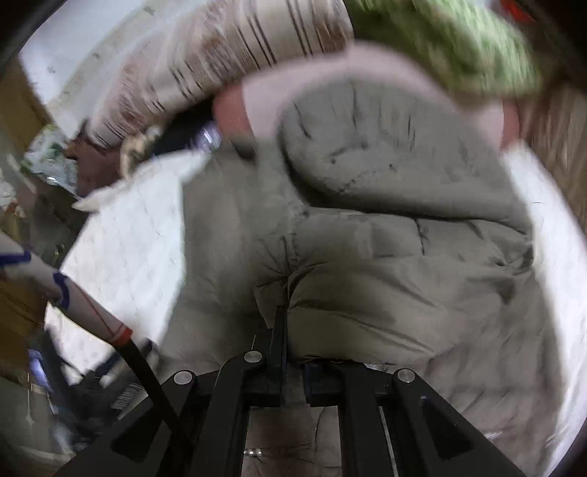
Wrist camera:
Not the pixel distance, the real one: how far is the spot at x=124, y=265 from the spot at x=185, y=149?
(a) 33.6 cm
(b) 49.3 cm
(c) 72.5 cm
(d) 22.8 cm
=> a
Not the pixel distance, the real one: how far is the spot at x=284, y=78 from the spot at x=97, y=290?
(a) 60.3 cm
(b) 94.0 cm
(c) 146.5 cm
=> a
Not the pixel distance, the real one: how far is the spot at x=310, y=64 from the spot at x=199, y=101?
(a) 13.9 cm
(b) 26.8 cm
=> b
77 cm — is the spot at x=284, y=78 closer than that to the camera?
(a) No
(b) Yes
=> b
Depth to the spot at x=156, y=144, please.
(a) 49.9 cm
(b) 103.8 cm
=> a
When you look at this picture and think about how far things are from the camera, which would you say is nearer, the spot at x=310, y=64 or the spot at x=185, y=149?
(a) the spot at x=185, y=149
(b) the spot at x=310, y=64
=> b
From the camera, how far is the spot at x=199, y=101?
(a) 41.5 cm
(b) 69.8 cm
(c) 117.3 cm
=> a
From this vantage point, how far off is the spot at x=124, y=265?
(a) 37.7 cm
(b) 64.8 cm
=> a
